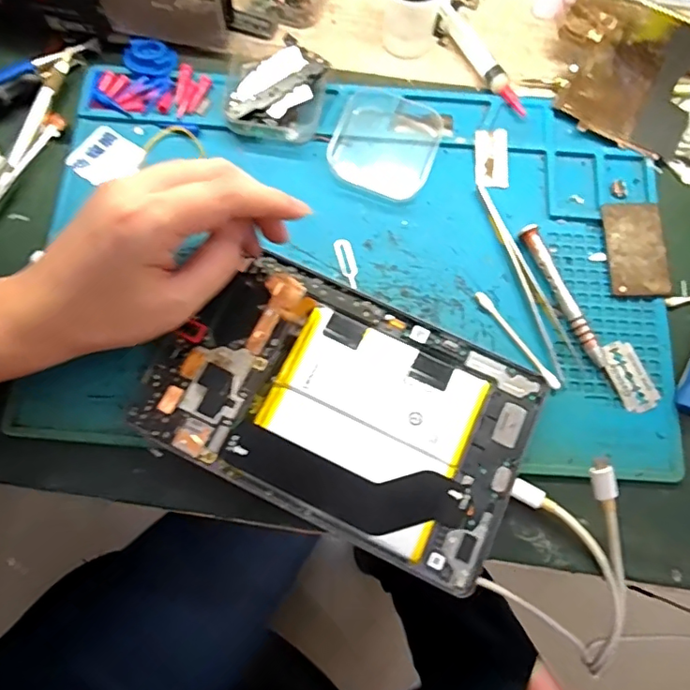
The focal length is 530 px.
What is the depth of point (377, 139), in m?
0.34
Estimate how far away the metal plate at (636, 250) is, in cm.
32.9
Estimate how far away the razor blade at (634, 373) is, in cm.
30.9
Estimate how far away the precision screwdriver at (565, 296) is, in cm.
31.7
